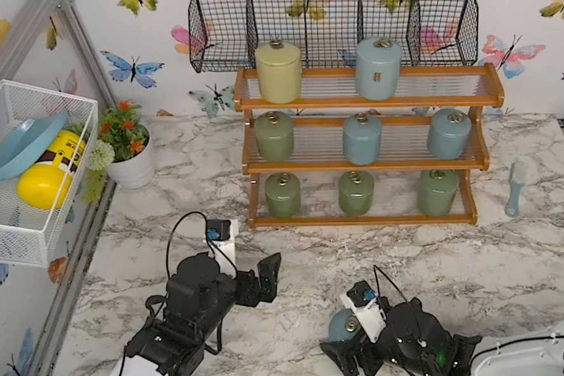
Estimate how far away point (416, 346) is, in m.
0.667
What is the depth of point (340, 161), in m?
0.954
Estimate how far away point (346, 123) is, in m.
0.921
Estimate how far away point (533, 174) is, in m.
1.135
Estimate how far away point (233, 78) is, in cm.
88.5
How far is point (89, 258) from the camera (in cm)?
100.4
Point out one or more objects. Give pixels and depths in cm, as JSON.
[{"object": "yellow tea canister", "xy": [279, 62], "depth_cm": 81.1}, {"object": "blue canister", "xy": [362, 131], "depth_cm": 91.4}, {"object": "potted flower plant", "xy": [123, 152], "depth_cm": 103.3}, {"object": "yellow toy bottle", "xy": [48, 182], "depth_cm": 71.0}, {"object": "blue canister", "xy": [448, 132], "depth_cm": 91.6}, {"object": "black wire basket", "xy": [431, 12], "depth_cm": 98.9}]
